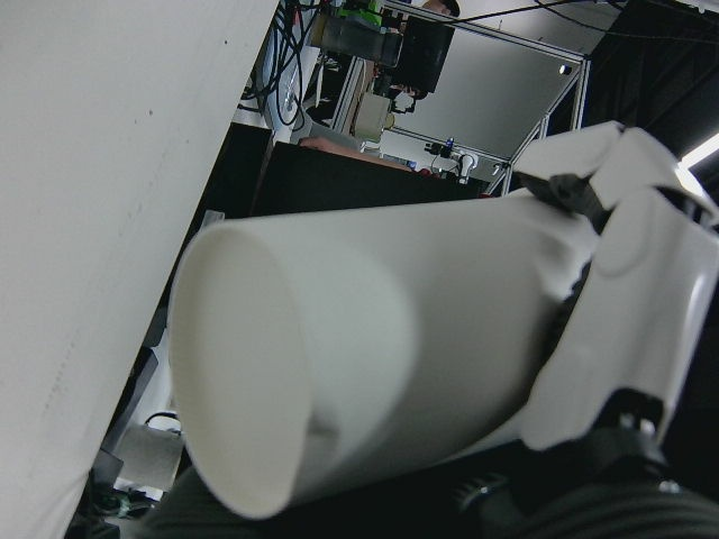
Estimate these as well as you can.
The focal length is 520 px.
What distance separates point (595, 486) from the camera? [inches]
I'd say 3 in.
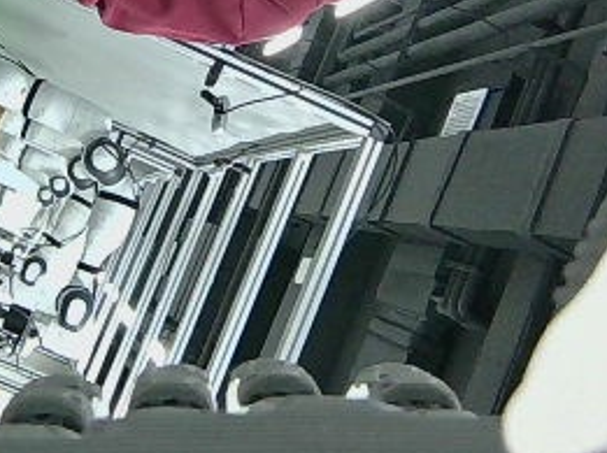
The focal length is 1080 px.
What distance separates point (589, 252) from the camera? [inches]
I'd say 7 in.
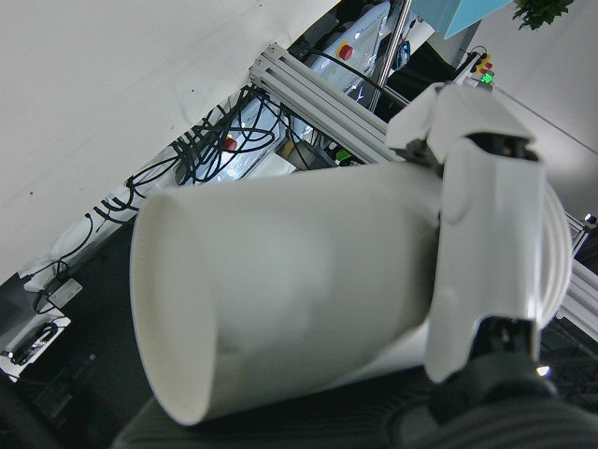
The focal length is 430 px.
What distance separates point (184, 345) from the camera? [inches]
I'd say 4 in.
